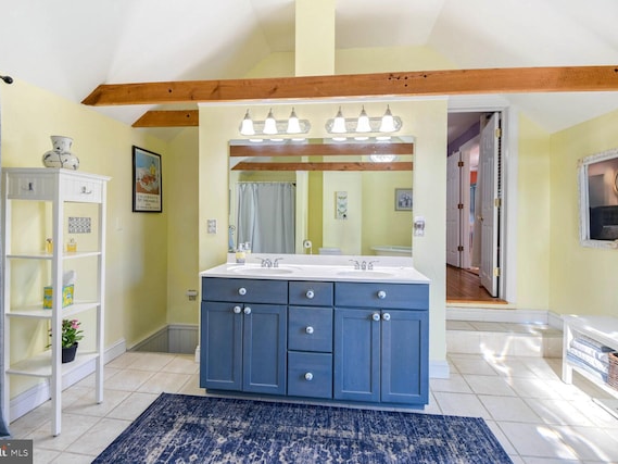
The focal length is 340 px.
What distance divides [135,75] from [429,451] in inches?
125

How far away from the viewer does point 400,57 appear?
3164 mm

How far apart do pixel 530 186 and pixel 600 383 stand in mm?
1880

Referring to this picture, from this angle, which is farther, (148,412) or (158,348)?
(158,348)

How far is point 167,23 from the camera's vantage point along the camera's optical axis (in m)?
2.28

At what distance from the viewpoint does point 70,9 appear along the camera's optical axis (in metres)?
1.85

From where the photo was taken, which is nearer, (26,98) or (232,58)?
(26,98)

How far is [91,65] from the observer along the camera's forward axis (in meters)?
2.27

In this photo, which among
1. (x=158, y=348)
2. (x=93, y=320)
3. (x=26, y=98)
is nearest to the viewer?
(x=26, y=98)

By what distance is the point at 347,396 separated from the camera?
2.20 m

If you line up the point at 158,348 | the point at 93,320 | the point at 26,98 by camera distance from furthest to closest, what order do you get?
the point at 158,348
the point at 93,320
the point at 26,98

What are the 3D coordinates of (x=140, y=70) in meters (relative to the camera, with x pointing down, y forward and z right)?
(-1.22, 2.54, -1.27)

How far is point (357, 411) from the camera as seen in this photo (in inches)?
87.8

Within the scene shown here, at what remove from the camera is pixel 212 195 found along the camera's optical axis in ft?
9.68

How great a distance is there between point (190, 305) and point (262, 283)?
178 cm

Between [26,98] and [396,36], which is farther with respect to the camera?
[396,36]

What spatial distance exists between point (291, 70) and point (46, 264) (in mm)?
2640

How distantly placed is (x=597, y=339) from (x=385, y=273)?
1441 mm

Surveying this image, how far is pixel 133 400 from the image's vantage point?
231 cm

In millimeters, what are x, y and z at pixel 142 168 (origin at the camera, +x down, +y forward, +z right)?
(-609, 3259, -1608)

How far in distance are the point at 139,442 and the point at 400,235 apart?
7.34ft

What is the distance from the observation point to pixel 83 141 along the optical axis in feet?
8.49

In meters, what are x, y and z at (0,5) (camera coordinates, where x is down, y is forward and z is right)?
(-1.10, 1.63, -1.50)
